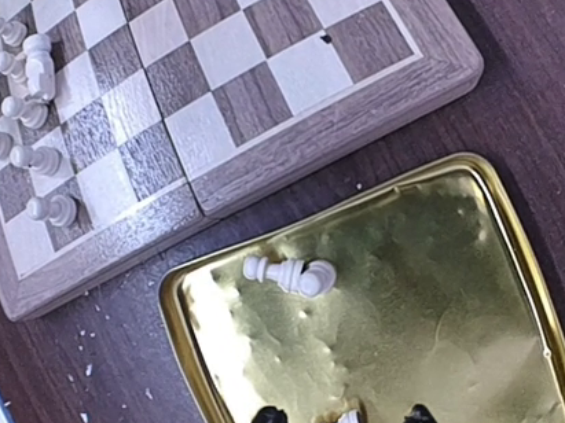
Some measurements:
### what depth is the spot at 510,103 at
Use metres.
0.207 m

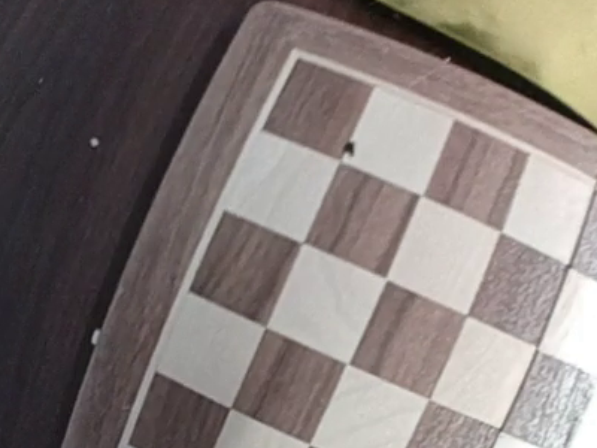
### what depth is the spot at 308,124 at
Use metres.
0.173 m

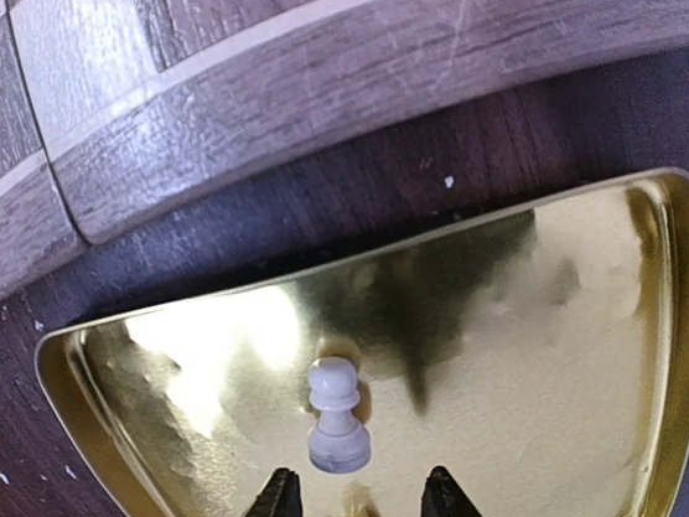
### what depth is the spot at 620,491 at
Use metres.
0.114 m

